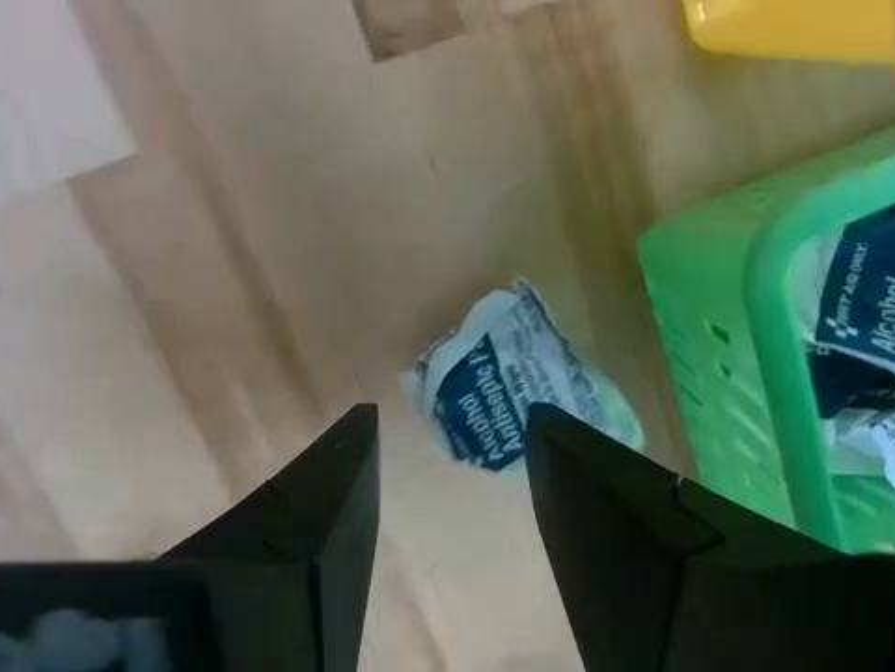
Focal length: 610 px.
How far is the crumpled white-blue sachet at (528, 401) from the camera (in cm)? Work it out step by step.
True size ≈ 3.1 cm
Edge pixels: (457, 460), (581, 358)
Size in the image = sqrt((581 - 457)^2 + (460 - 358)^2) = 161 px
Depth = focal length * true size / size in the image = 610 * 3.1 / 161 = 11.7 cm
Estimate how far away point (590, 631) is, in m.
0.081
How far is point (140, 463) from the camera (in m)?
0.117
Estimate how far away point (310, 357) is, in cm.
11.5
